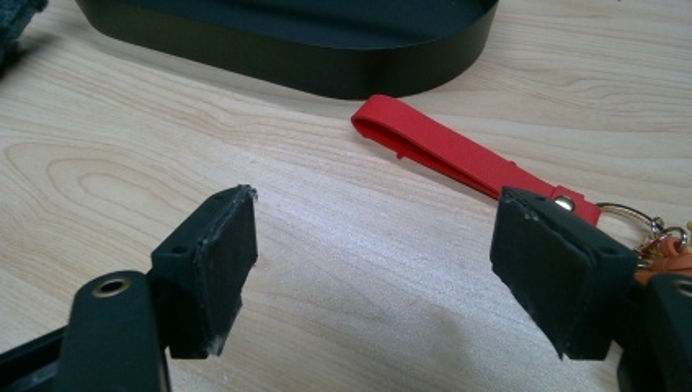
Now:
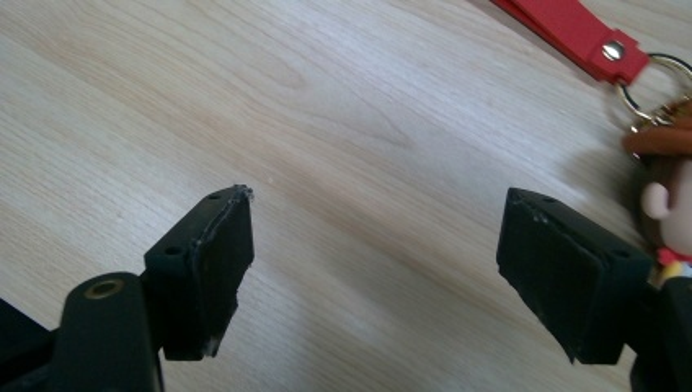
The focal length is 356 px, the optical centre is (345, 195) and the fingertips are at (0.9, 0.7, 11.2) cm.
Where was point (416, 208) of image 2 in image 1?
out of view
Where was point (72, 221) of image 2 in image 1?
out of view
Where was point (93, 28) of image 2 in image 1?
[51, 225]
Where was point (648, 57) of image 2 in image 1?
[599, 207]
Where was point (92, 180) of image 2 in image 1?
out of view
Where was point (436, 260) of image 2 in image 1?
out of view
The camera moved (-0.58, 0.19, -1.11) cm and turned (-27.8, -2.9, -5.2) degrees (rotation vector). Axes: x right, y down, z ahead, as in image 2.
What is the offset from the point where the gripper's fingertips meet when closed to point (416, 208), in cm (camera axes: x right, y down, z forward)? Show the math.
In image 1: out of view, so can't triangulate
Depth by eye ≈ 13.4 cm
Right of the camera = (x − centre x) × depth / focal length = (416 − 345) × 13.4 / 356 = 2.7 cm
Down from the camera = (y − centre y) × depth / focal length = (208 − 195) × 13.4 / 356 = 0.5 cm
From the fingertips = (right, down, depth) − fingertips = (2.7, 0.5, 13.4) − (0.9, 0.7, 11.2) = (1.8, -0.2, 2.2) cm
Between the fingers? no
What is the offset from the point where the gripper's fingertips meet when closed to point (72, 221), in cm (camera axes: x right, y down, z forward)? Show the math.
In image 1: out of view, so can't triangulate
Depth by eye ≈ 14.2 cm
Right of the camera = (x − centre x) × depth / focal length = (72 − 345) × 14.2 / 356 = -10.9 cm
Down from the camera = (y − centre y) × depth / focal length = (221 − 195) × 14.2 / 356 = 1.0 cm
From the fingertips = (right, down, depth) − fingertips = (-10.9, 1.0, 14.2) − (0.9, 0.7, 11.2) = (-11.8, 0.3, 3.0) cm
Between the fingers? no
